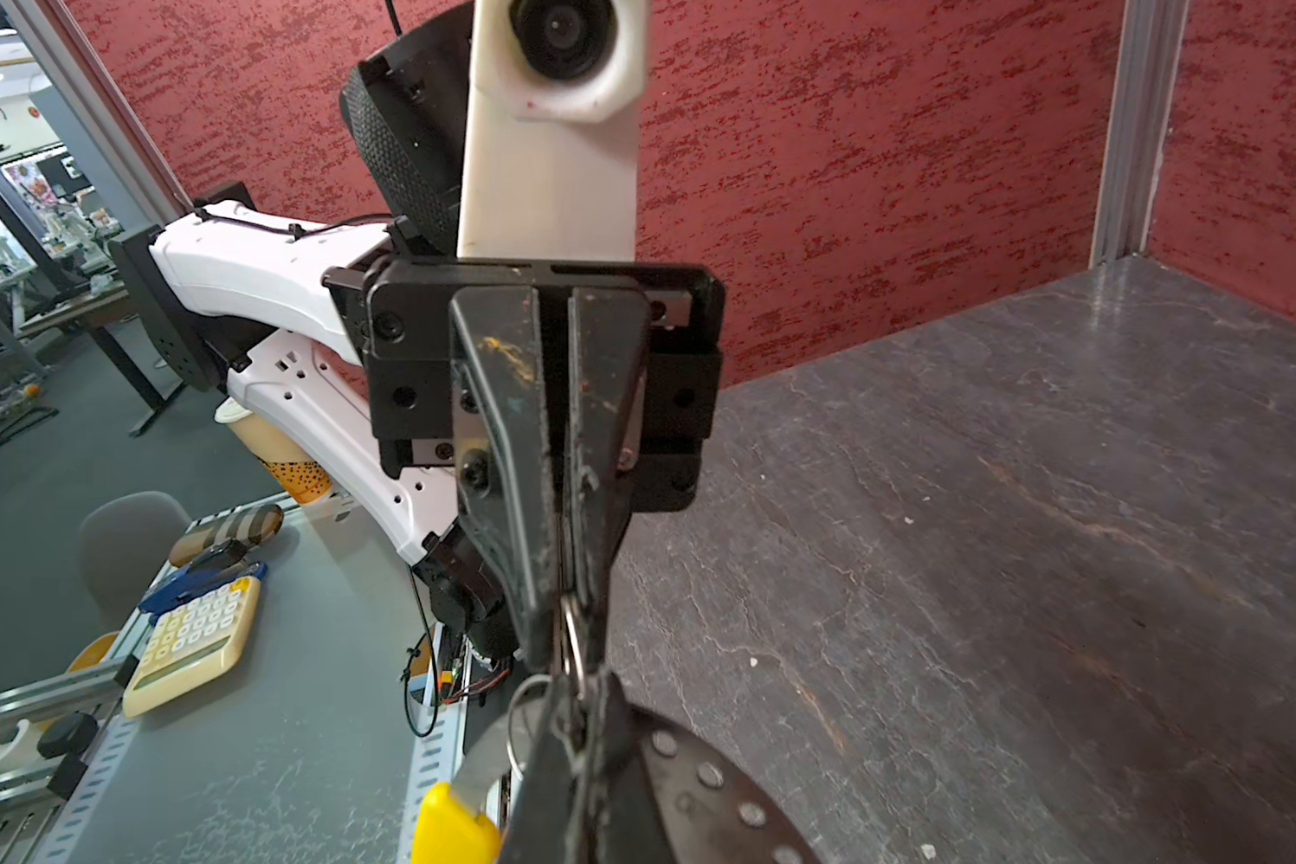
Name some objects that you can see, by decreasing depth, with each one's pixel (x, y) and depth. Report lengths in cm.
gray chair: [124, 544], 99.5 cm
blue object: [220, 565], 71.4 cm
yellow calculator: [191, 645], 63.8 cm

